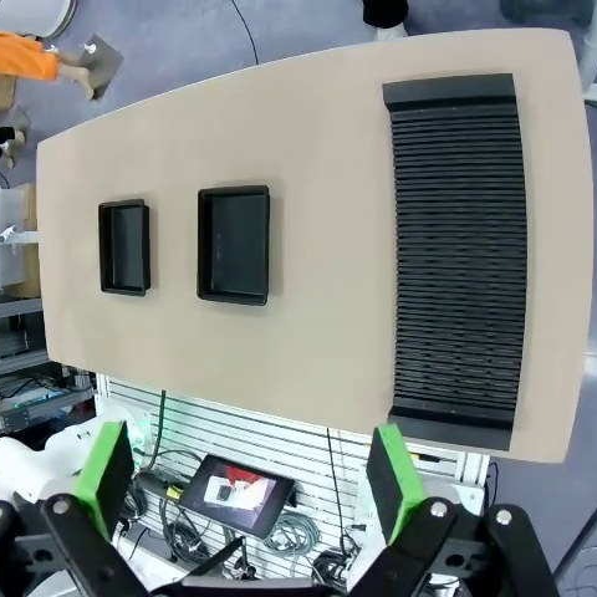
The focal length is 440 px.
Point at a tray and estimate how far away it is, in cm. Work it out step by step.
Location: (123, 218)
Opposite edges: (123, 202), (126, 294)
Size in pixels = sqrt((126 - 123)**2 + (294 - 202)**2) = 92 px
Physical size ~ 19.0 cm
Distance from the camera = focal length * physical size / size in pixels = 440 * 19.0 / 92 = 90.9 cm
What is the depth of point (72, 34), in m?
2.236
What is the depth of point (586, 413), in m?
1.150
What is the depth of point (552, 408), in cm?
49.1
